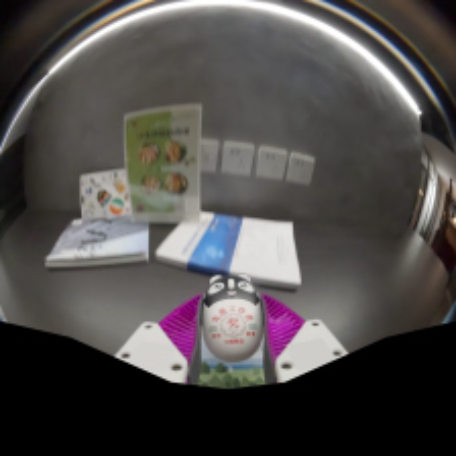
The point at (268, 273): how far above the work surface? 20 millimetres
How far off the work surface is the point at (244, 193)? 87 millimetres
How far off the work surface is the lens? 254 millimetres
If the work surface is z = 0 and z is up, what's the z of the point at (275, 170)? 173 millimetres
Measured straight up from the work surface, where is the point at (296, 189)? 120 millimetres
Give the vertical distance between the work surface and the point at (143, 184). 122 millimetres
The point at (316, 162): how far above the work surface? 222 millimetres
